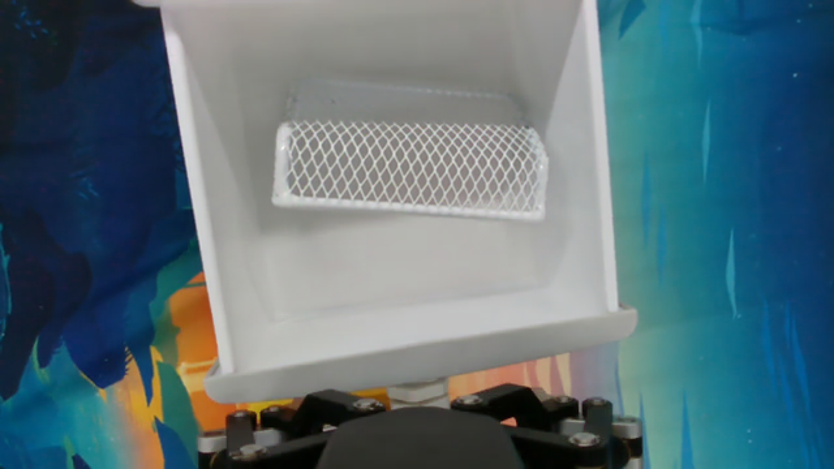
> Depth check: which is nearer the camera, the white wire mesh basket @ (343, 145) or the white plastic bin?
The white wire mesh basket
